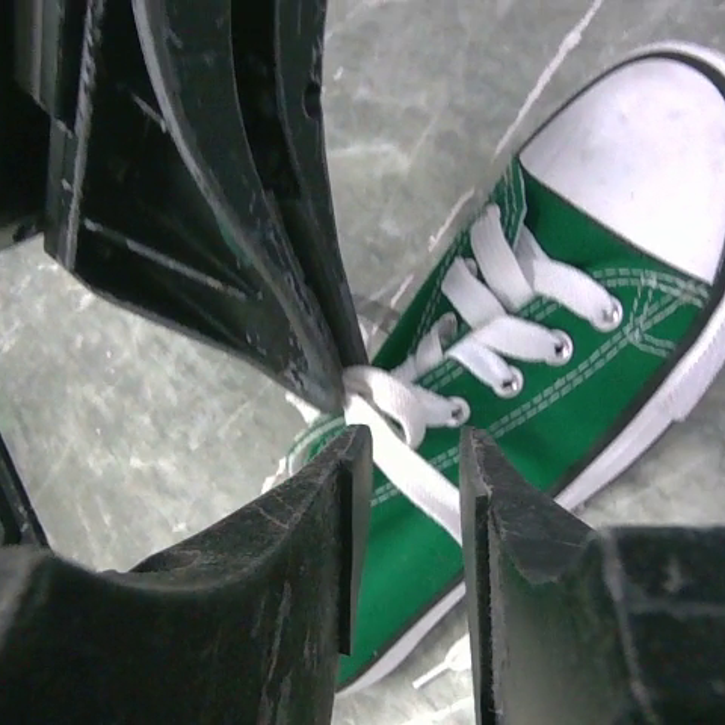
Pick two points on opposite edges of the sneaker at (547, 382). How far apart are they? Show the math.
Real size ≈ 8.3 cm
Edges: (424, 285), (639, 454)
Apparent size = √((639 − 424)² + (454 − 285)²) = 273 px
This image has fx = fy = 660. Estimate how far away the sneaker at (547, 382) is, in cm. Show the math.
Depth = focal length × real size / apparent size = 660 × 8.3 / 273 = 20.1 cm
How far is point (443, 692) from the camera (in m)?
0.240
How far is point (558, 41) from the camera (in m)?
0.245
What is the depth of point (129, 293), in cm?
17.4
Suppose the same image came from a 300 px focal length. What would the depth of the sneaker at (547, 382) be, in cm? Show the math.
Depth = focal length × real size / apparent size = 300 × 8.3 / 273 = 9.1 cm
